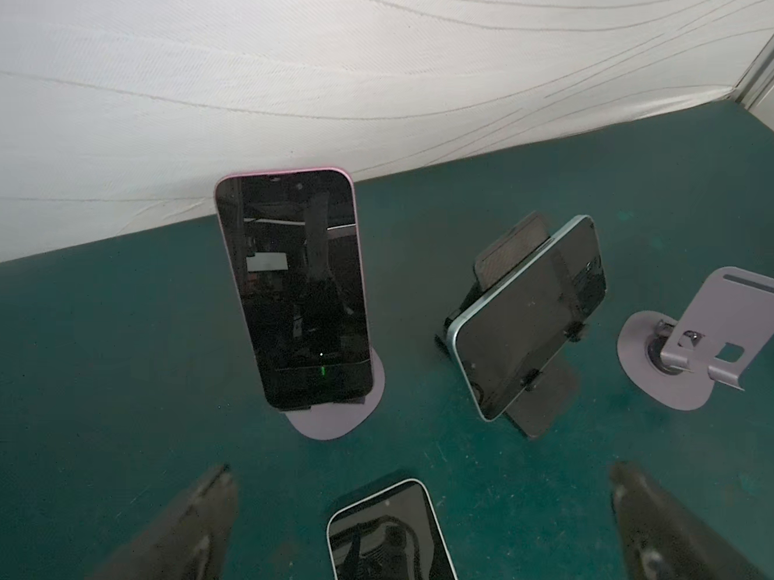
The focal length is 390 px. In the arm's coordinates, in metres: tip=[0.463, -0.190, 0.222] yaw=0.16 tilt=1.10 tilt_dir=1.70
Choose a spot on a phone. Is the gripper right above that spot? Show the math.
Phone: pixel (391, 561)
Spot straight below the gripper: (401, 546)
Gap right in the picture ≈ -0.006 m
Gap up in the picture ≈ -0.007 m
Picture right, in the arm's axes = (cos(yaw), sin(yaw)) = (cos(0.16), sin(0.16)) = (0.987, 0.159)
Picture up, in the arm's axes = (-sin(yaw), cos(yaw)) = (-0.159, 0.987)
Move = gap right · picture right + gap up · picture up = -0.006 · (0.987, 0.159) + (-0.007) · (-0.159, 0.987) = (-0.005, -0.008) m
New position = tip + move = (0.463, -0.190) + (-0.005, -0.008) = (0.458, -0.198) m
Length of the move = √((-0.005)² + (-0.008)²) = 0.009 m
Lined up (within 0.02 m)? 0.009 < 0.02, so yes
